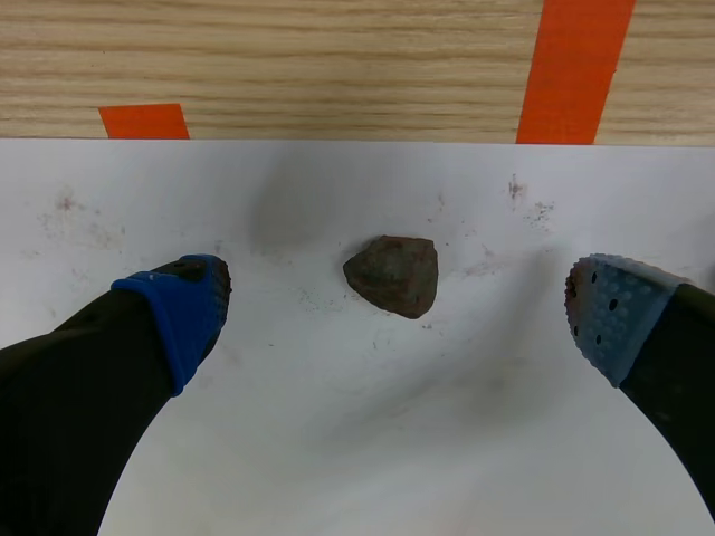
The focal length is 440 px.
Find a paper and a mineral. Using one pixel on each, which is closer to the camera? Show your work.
Paper: pixel (359, 446), depth ~ 17.0 cm
Mineral: pixel (391, 275), depth ~ 11.2 cm
Compare the depths: 11.2 < 17.0
Closer: mineral
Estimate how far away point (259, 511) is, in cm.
19.2
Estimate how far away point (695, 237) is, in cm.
12.5
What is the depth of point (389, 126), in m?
0.11
